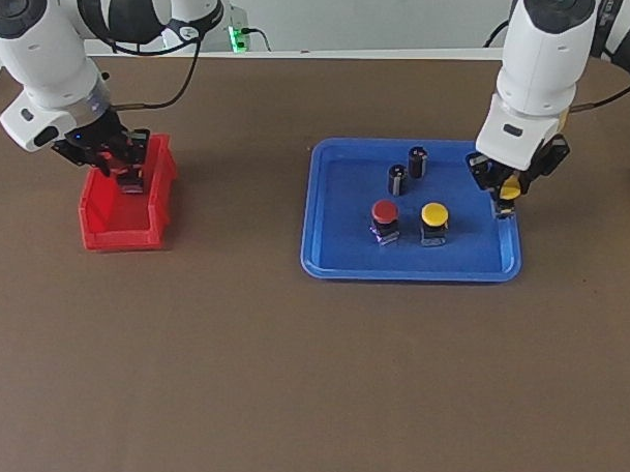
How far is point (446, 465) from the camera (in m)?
0.815
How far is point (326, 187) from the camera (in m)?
1.051
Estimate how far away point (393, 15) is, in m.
1.948
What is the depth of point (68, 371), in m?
0.879
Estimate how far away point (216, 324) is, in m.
0.922
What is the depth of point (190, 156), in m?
1.096
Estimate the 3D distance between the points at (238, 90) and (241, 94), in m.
0.013
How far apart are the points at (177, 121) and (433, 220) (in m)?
0.514
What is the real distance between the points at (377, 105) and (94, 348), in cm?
61.0
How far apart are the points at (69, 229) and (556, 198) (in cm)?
78.8
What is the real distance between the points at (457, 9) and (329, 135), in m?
0.979
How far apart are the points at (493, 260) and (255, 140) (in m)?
0.464
